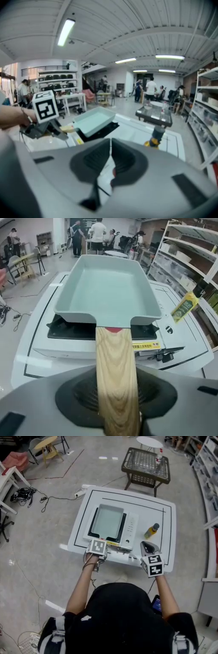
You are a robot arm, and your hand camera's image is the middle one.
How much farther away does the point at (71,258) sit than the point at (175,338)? about 2.70 m
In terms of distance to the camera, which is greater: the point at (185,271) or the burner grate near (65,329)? the point at (185,271)
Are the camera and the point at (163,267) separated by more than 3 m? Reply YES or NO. NO
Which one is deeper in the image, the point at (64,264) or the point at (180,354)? the point at (64,264)
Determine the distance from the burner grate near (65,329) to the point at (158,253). about 3.25 m
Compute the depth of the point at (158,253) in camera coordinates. about 1.83 m
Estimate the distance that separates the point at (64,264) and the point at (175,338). about 3.70 m
